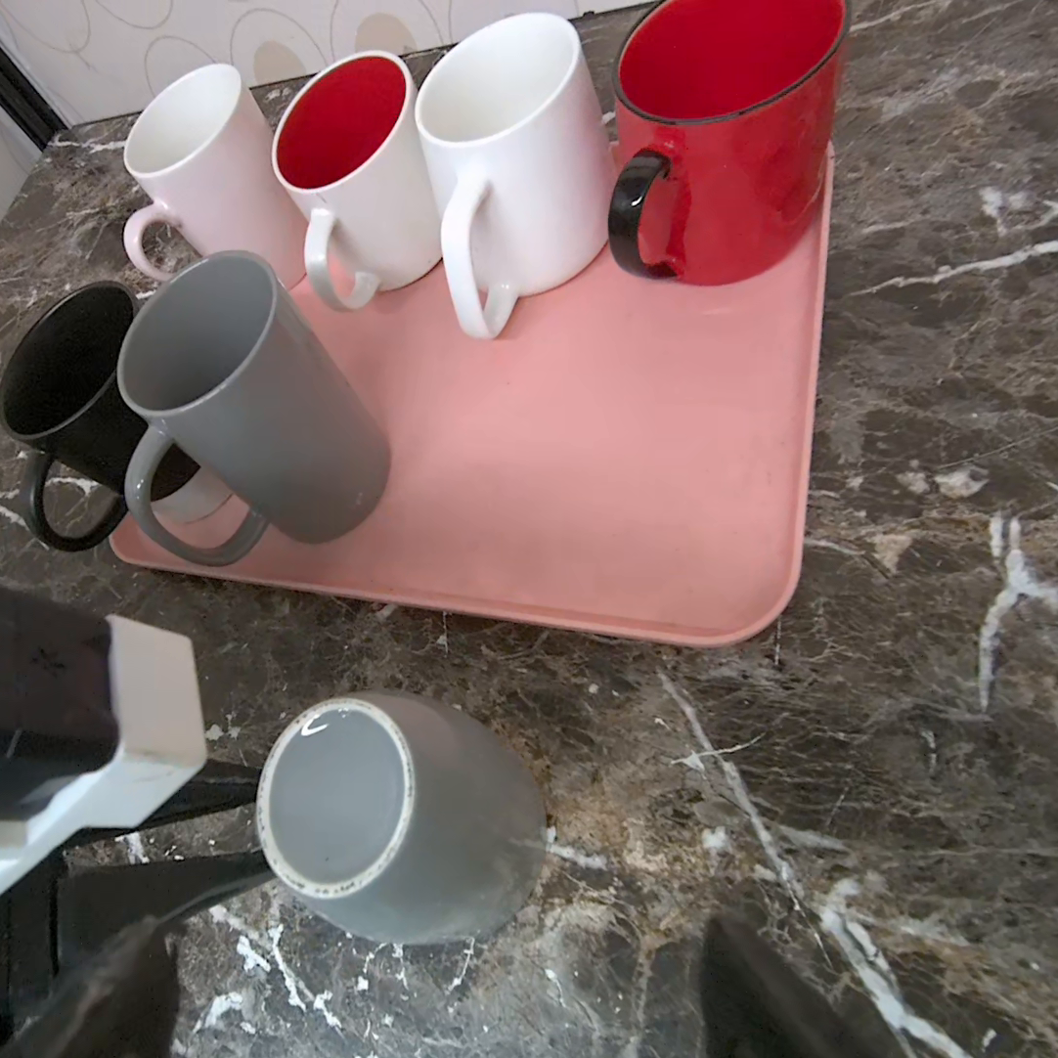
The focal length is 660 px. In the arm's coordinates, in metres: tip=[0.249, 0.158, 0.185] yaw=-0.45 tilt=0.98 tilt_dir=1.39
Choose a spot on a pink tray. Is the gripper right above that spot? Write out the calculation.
Pink tray: pixel (595, 495)
Going straight down, the gripper lands at: (607, 937)
Gap right in the picture ≈ 0.016 m
Gap up in the picture ≈ 0.171 m
Picture right, in the arm's axes = (cos(yaw), sin(yaw)) = (cos(-0.45), sin(-0.45)) = (0.900, -0.435)
Picture up, in the arm's axes = (-sin(yaw), cos(yaw)) = (0.435, 0.900)
Move = gap right * picture right + gap up * picture up = 0.016 * (0.900, -0.435) + 0.171 * (0.435, 0.900) = (0.089, 0.147) m
Target = tip + move = (0.249, 0.158) + (0.089, 0.147) = (0.338, 0.305) m
Length of the move = sqrt(0.089^2 + 0.147^2) = 0.172 m
Lined up (within 0.02 m)? 0.172 >= 0.02, so no
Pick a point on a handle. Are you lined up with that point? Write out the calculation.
Handle: pixel (153, 446)
Going straight down, the gripper lands at: (607, 937)
Gap right in the picture ≈ -0.150 m
Gap up in the picture ≈ 0.173 m
Picture right, in the arm's axes = (cos(yaw), sin(yaw)) = (cos(-0.45), sin(-0.45)) = (0.900, -0.435)
Picture up, in the arm's axes = (-sin(yaw), cos(yaw)) = (0.435, 0.900)
Move = gap right * picture right + gap up * picture up = -0.150 * (0.900, -0.435) + 0.173 * (0.435, 0.900) = (-0.060, 0.221) m
Target = tip + move = (0.249, 0.158) + (-0.060, 0.221) = (0.189, 0.379) m
Length of the move = sqrt((-0.060)^2 + 0.221^2) = 0.229 m
Lined up (within 0.02 m)? 0.229 >= 0.02, so no
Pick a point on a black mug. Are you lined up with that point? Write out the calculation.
Black mug: pixel (41, 397)
Going straight down, the gripper lands at: (607, 937)
Gap right in the picture ≈ -0.255 m
Gap up in the picture ≈ 0.243 m
Picture right, in the arm's axes = (cos(yaw), sin(yaw)) = (cos(-0.45), sin(-0.45)) = (0.900, -0.435)
Picture up, in the arm's axes = (-sin(yaw), cos(yaw)) = (0.435, 0.900)
Move = gap right * picture right + gap up * picture up = -0.255 * (0.900, -0.435) + 0.243 * (0.435, 0.900) = (-0.124, 0.330) m
Target = tip + move = (0.249, 0.158) + (-0.124, 0.330) = (0.125, 0.488) m
Length of the move = sqrt((-0.124)^2 + 0.330^2) = 0.353 m
Lined up (within 0.02 m)? 0.353 >= 0.02, so no
